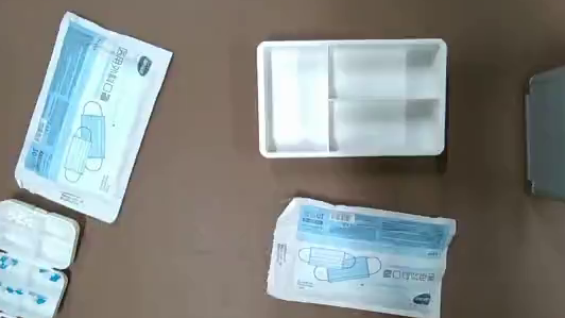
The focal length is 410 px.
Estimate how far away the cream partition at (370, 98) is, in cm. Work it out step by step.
Physical size ≈ 23.7 cm
Edge pixels: (258, 100), (445, 97)
Size in pixels = √((445 - 258)² + (100 - 97)²) = 187 px
Depth = focal length × physical size / size in pixels = 410 × 23.7 / 187 = 52.0 cm
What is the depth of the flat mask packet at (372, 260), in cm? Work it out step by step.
Physical size ≈ 24.2 cm
Edge pixels: (272, 245), (444, 271)
Size in pixels = √((444 - 272)² + (271 - 245)²) = 174 px
Depth = focal length × physical size / size in pixels = 410 × 24.2 / 174 = 57.0 cm
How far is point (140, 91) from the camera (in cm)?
54.4
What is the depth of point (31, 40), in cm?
54.3
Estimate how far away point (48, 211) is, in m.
0.568
